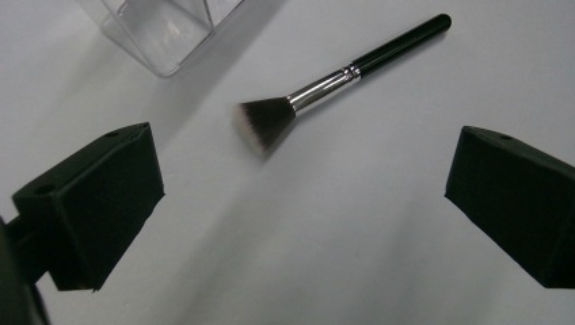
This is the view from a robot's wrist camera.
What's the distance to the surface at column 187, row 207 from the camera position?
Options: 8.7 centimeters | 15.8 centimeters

15.8 centimeters

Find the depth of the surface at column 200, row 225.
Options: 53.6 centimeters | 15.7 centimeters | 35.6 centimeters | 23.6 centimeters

15.7 centimeters

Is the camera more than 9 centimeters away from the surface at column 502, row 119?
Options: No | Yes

Yes

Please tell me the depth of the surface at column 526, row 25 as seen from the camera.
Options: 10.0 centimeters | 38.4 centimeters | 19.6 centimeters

19.6 centimeters

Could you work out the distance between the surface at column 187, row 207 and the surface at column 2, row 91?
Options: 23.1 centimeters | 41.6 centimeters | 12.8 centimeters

12.8 centimeters

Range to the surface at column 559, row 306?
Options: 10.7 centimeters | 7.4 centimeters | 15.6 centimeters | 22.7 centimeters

15.6 centimeters

